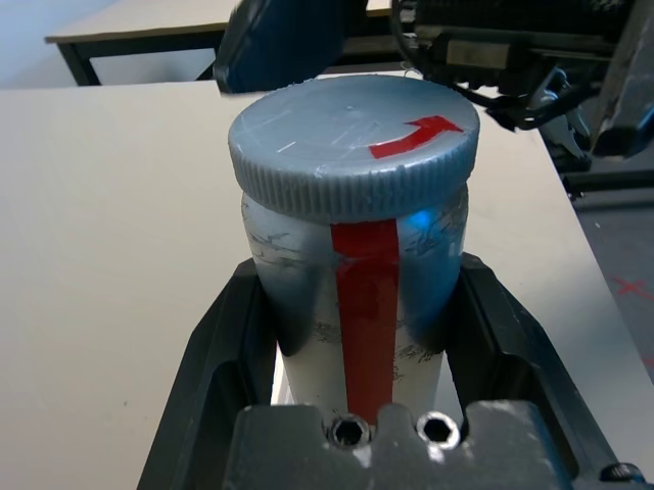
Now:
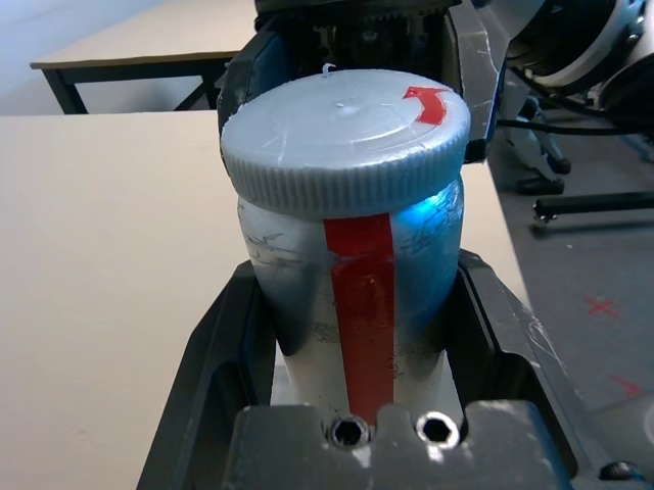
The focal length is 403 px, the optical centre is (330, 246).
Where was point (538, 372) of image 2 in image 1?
on the gripper
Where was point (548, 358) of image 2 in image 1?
on the gripper
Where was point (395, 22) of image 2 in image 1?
out of view
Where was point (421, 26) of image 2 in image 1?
out of view
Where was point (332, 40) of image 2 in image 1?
out of view
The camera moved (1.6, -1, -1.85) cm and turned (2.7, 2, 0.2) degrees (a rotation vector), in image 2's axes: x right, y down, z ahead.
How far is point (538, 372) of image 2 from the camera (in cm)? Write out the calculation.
Match in image 1: it moves with the camera, so can't triangulate
Estimated depth ≈ 7.3 cm
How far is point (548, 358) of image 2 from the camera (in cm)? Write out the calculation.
Match in image 1: it moves with the camera, so can't triangulate
Estimated depth ≈ 7.5 cm
